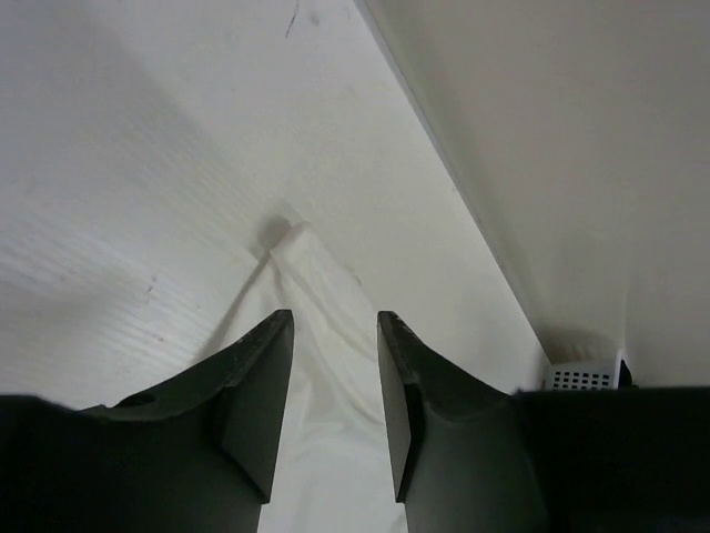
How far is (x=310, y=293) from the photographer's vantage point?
26.8 centimetres

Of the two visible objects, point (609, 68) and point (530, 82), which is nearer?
point (609, 68)

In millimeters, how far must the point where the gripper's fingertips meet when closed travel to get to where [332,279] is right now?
134

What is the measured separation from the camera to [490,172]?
429 millimetres

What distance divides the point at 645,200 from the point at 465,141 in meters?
0.170

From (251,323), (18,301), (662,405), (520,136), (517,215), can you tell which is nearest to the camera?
(662,405)

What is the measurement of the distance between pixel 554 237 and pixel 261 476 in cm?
46.1

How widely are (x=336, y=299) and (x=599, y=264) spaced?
0.362m

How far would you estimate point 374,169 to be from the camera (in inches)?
12.49

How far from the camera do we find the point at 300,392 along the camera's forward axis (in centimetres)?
26.3

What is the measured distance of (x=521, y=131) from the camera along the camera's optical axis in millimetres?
372

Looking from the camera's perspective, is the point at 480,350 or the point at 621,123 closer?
the point at 621,123

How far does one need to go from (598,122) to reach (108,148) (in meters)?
0.344

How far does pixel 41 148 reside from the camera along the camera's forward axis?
0.514 feet

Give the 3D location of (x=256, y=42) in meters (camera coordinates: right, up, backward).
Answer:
(-0.048, 0.124, -0.231)

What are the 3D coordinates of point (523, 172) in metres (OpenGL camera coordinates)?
(0.169, 0.096, -0.413)

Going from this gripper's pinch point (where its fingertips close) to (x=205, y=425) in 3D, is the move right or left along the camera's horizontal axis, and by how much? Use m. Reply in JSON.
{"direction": "left", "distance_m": 0.017}

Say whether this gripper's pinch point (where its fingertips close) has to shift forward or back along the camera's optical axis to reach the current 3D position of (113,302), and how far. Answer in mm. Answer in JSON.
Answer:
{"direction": "forward", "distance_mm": 28}

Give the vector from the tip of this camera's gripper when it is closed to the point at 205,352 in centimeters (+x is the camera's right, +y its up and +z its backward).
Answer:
(-6.5, -2.3, -6.3)

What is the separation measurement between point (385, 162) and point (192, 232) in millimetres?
172

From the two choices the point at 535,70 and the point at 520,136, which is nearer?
the point at 535,70

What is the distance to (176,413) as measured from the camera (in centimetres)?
6.3

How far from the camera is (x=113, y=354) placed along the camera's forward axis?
178 millimetres

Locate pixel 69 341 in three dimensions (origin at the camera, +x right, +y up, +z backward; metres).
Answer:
(-0.107, -0.027, -0.166)

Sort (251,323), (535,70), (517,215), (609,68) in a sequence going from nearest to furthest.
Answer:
(251,323) < (609,68) < (535,70) < (517,215)

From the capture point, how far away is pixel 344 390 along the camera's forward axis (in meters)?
0.297

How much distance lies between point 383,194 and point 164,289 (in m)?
0.183
